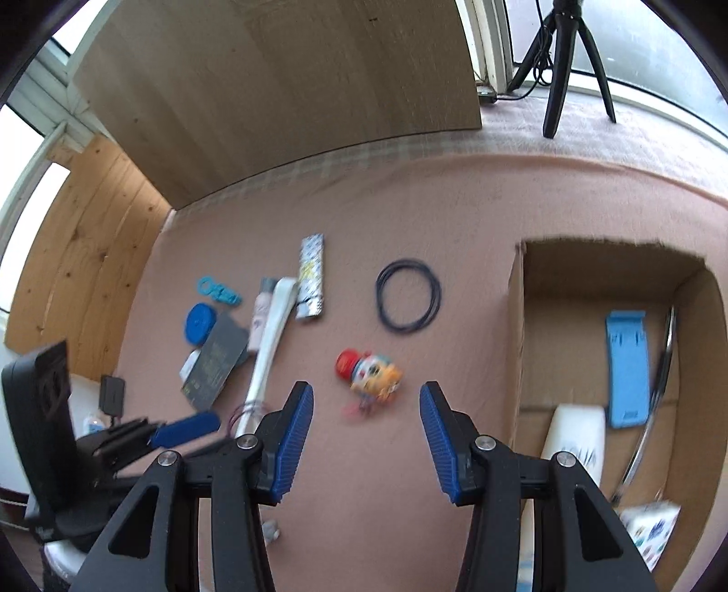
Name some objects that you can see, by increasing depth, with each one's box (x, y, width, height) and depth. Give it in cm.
1. white plastic bottle: [516, 404, 90, 188], 12.0 cm
2. colorful toy figure: [336, 349, 67, 64], 18.5 cm
3. black cable ring: [375, 259, 67, 75], 21.8 cm
4. white plastic stick: [235, 277, 63, 161], 23.3 cm
5. white plastic bottle: [248, 277, 29, 76], 24.2 cm
6. blue bottle cap: [185, 302, 31, 45], 27.7 cm

